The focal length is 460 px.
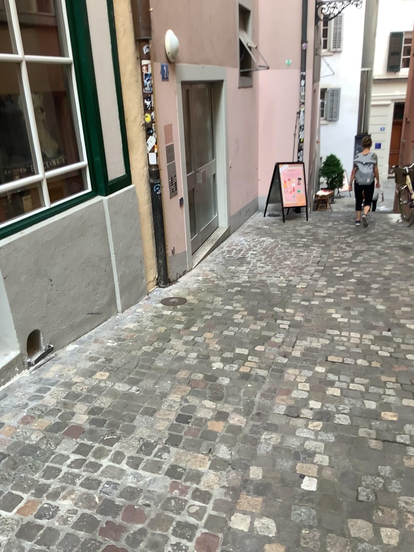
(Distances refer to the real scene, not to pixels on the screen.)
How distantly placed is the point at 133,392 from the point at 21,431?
0.68m

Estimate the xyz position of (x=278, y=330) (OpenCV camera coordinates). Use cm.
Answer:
(62, 51, 392)

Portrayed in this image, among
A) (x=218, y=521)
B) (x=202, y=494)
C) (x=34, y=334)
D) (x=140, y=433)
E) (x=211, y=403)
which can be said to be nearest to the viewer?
(x=218, y=521)

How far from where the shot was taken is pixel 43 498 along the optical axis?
2.00 metres

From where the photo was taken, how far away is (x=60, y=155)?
3508 millimetres

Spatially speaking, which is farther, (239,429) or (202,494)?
(239,429)

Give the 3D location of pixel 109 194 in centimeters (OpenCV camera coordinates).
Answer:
(-82, -65, 391)

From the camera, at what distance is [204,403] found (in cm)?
276

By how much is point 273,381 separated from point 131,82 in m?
2.72

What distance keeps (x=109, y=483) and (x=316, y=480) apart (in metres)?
0.96

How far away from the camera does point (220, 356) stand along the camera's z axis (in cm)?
340

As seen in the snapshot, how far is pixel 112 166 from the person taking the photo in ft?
12.9

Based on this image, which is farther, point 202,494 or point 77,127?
point 77,127

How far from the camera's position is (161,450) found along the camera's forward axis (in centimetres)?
233

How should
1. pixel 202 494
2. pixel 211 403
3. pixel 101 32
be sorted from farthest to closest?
pixel 101 32 → pixel 211 403 → pixel 202 494

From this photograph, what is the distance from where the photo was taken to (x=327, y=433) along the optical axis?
2.48 metres

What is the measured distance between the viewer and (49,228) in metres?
3.14

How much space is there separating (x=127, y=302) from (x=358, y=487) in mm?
2756

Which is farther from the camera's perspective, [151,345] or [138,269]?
[138,269]

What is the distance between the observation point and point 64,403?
8.86 ft

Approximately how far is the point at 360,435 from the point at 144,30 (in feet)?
12.0

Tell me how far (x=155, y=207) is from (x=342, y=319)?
84.9 inches

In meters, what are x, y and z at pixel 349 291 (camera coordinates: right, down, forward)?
(1.54, 0.23, 4.92)
